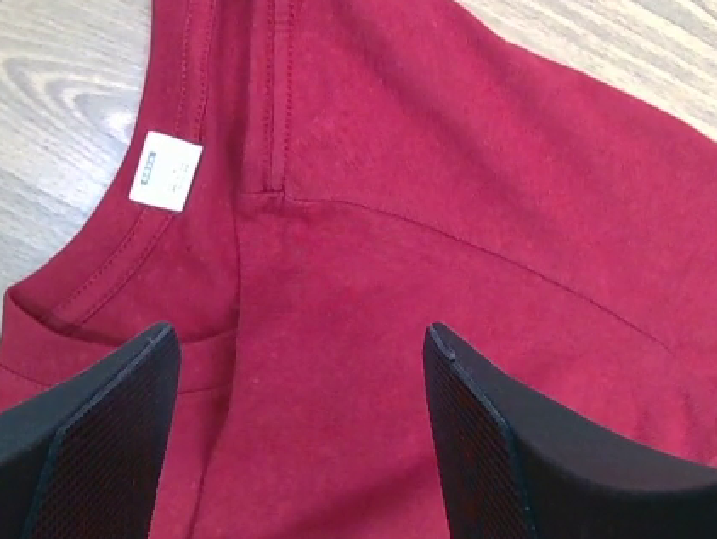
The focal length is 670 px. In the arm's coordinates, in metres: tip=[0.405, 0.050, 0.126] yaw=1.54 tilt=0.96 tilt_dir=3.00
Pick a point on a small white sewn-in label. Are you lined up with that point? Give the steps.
Small white sewn-in label: at (160, 184)
Where the gripper would land if lowered straight down: (268, 328)
Gap right in the picture ≈ -0.041 m
Gap up in the picture ≈ 0.054 m
Picture right, in the arm's axes = (cos(yaw), sin(yaw)) = (cos(1.54), sin(1.54)) = (0.031, 1.000)
Picture up, in the arm's axes = (-sin(yaw), cos(yaw)) = (-1.000, 0.031)
Move = gap right × picture right + gap up × picture up = -0.041 × (0.031, 1.000) + 0.054 × (-1.000, 0.031) = (-0.055, -0.039) m
Target = tip + move = (0.405, 0.050) + (-0.055, -0.039) = (0.350, 0.011) m
Distance to move = √((-0.055)² + (-0.039)²) = 0.067 m
Lined up (within 0.02 m)? 0.067 ≥ 0.02, so no
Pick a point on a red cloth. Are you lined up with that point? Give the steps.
Red cloth: at (406, 172)
Where the gripper would land if lowered straight down: (268, 328)
Gap right in the picture ≈ 0.053 m
Gap up in the picture ≈ 0.061 m
Picture right, in the arm's axes = (cos(yaw), sin(yaw)) = (cos(1.54), sin(1.54)) = (0.031, 1.000)
Picture up, in the arm's axes = (-sin(yaw), cos(yaw)) = (-1.000, 0.031)
Move = gap right × picture right + gap up × picture up = 0.053 × (0.031, 1.000) + 0.061 × (-1.000, 0.031) = (-0.059, 0.055) m
Target = tip + move = (0.405, 0.050) + (-0.059, 0.055) = (0.346, 0.105) m
Distance to move = √((-0.059)² + 0.055²) = 0.081 m
Lined up (within 0.02 m)? 0.081 ≥ 0.02, so no
